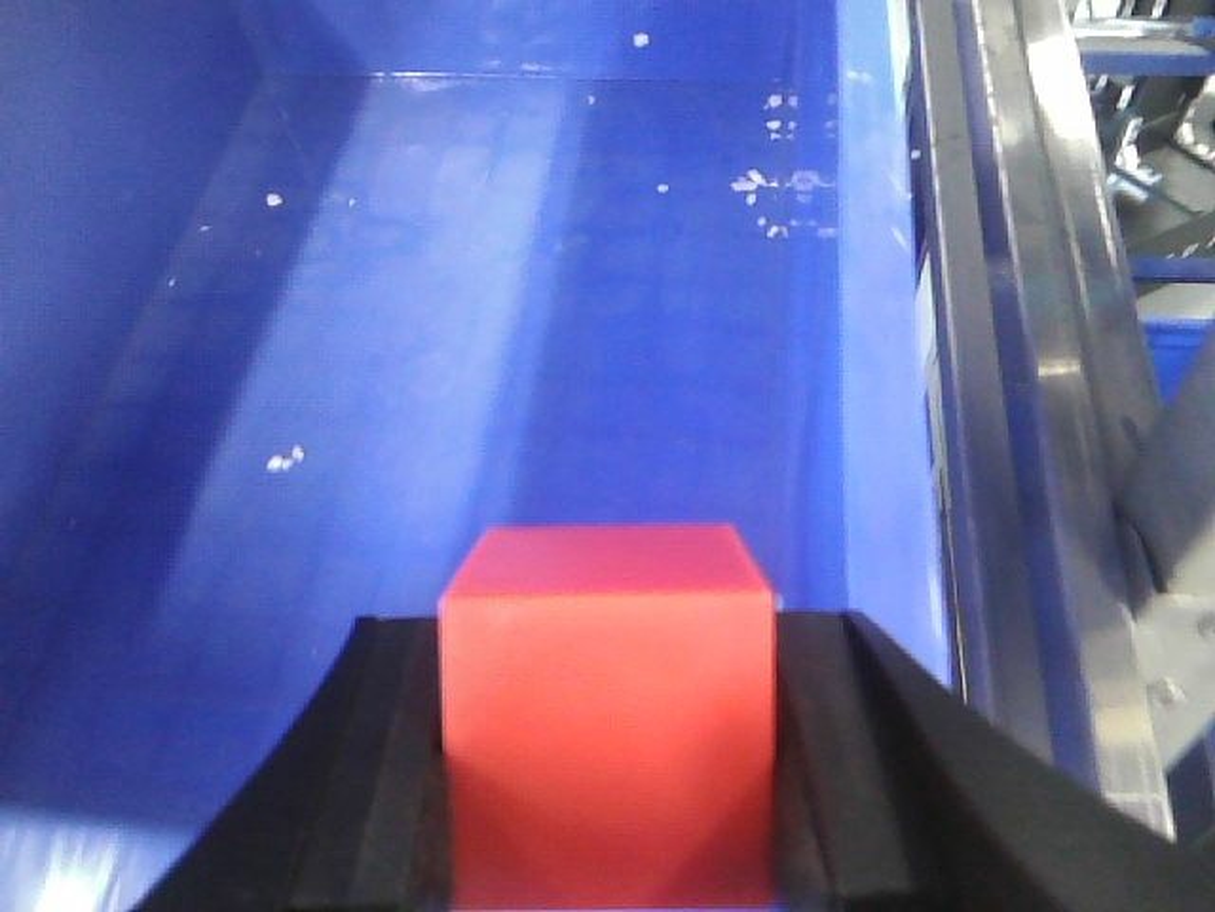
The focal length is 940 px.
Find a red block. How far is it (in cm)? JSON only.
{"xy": [610, 650], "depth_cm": 9.5}
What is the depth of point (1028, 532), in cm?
37.8
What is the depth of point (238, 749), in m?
0.346
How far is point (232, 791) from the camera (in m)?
0.338
